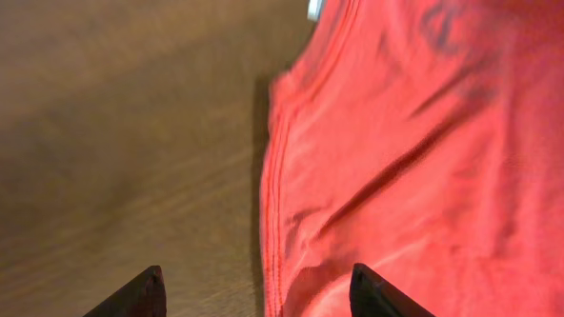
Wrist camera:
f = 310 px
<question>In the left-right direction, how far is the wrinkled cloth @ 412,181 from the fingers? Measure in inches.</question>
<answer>Probably 3.8 inches to the right.</answer>
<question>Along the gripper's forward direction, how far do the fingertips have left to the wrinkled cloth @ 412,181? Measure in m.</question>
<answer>About 0.103 meters along the axis.</answer>
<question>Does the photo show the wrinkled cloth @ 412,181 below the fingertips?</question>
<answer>No.</answer>
